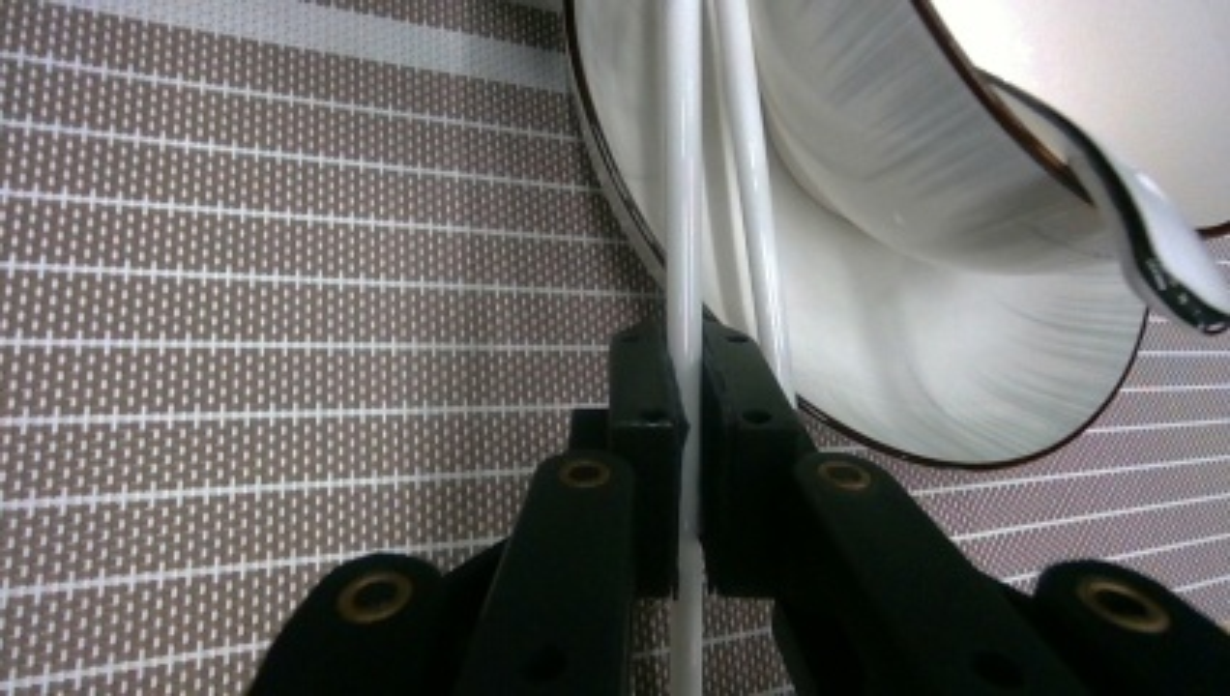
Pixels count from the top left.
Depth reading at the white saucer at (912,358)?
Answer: Roughly 16.2 cm
